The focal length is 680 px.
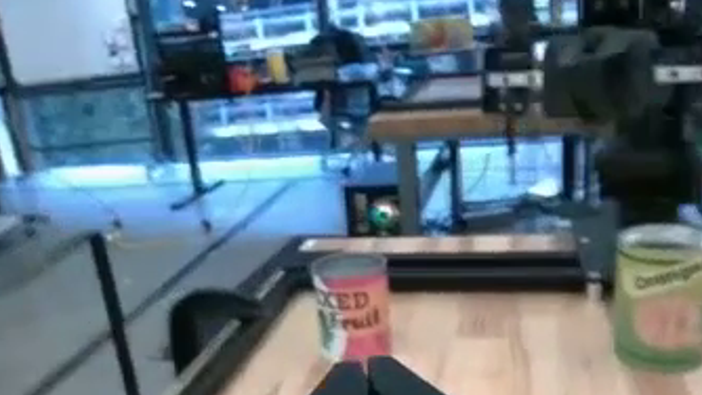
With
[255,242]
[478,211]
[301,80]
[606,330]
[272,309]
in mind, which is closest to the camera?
[606,330]

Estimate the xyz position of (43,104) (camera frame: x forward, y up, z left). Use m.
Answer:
(4.866, 0.679, 2.240)

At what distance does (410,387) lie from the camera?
9.1 centimetres

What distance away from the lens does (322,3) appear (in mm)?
4626

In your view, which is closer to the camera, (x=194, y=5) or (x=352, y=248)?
(x=352, y=248)

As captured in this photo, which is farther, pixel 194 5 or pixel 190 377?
pixel 194 5

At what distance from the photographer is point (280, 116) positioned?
4738 millimetres

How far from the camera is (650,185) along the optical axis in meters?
0.646

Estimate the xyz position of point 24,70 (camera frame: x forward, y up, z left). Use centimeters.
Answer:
(481.9, 91.2, 235.1)

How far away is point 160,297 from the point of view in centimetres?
292.0

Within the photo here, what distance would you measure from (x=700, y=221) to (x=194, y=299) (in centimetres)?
49.6

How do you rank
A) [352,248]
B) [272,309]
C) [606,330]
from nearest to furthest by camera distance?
[606,330]
[272,309]
[352,248]

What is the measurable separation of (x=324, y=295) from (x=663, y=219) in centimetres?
33.6

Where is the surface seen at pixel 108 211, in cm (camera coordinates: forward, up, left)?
(444.2, -9.0, 162.3)

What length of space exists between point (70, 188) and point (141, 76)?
3.374 ft

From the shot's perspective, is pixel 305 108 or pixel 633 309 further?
pixel 305 108

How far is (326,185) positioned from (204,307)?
395.5cm

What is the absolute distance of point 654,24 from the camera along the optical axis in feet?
1.771

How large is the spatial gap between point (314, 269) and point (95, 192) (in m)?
4.789

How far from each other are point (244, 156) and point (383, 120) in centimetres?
288.2

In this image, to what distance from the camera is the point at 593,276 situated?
68.2cm

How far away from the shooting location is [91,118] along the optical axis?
4860 millimetres

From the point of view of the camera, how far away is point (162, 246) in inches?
143.01
